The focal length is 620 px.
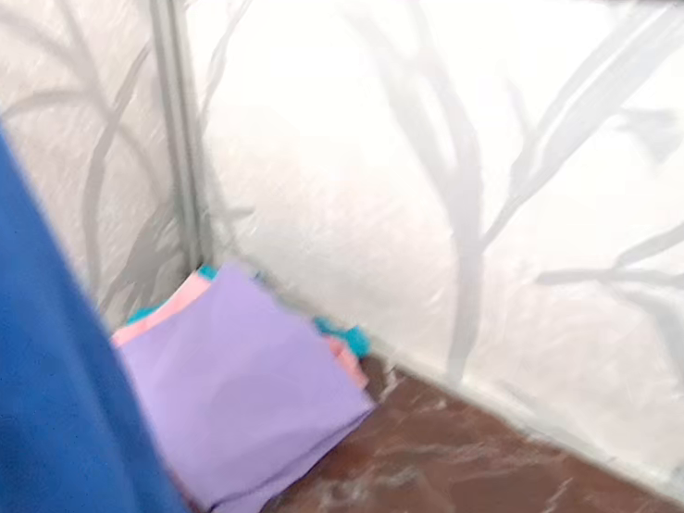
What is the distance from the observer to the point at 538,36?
555mm

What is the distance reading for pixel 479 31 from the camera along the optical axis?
22.73 inches

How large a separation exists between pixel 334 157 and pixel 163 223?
28.5 cm

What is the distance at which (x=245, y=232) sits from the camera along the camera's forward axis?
0.85 m

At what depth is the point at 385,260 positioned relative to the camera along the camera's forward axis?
73.3cm

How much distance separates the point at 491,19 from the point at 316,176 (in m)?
0.24

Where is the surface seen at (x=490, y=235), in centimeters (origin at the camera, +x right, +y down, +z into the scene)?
(12.6, -1.5, 64.8)

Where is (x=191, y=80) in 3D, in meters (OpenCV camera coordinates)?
(-0.196, -0.210, 0.794)

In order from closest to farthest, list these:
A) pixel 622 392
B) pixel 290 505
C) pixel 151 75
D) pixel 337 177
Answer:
pixel 290 505
pixel 622 392
pixel 337 177
pixel 151 75

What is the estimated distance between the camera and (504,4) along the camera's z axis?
1.830ft

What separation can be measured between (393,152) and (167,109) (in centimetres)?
31.6

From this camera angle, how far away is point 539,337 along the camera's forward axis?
66.0cm

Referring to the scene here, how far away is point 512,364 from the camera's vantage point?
2.261 ft

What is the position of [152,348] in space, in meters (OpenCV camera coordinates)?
(-0.201, 0.091, 0.631)

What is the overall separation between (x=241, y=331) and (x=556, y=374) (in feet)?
0.98

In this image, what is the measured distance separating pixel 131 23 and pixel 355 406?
0.49 m

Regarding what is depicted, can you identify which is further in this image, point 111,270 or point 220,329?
point 111,270

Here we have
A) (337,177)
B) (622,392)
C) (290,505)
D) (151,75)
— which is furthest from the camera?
(151,75)

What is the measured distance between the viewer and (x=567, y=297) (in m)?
0.63

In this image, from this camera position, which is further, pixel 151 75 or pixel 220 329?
pixel 151 75

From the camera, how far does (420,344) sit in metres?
0.75

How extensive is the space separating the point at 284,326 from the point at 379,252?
15.0 cm

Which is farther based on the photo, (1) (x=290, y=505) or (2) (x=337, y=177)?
(2) (x=337, y=177)
